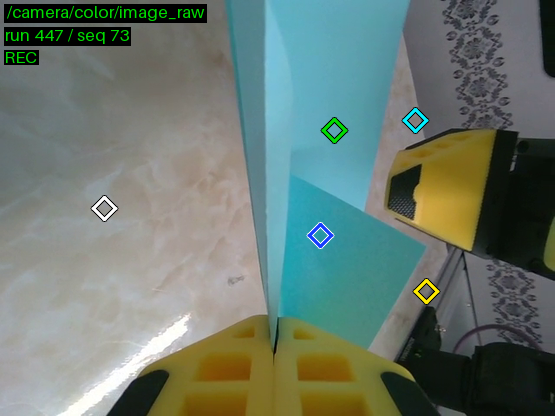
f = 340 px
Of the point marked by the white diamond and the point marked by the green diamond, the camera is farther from the point marked by the white diamond.
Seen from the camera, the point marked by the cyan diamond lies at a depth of 51.3 cm.
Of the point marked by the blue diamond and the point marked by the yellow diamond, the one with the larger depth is the point marked by the yellow diamond.
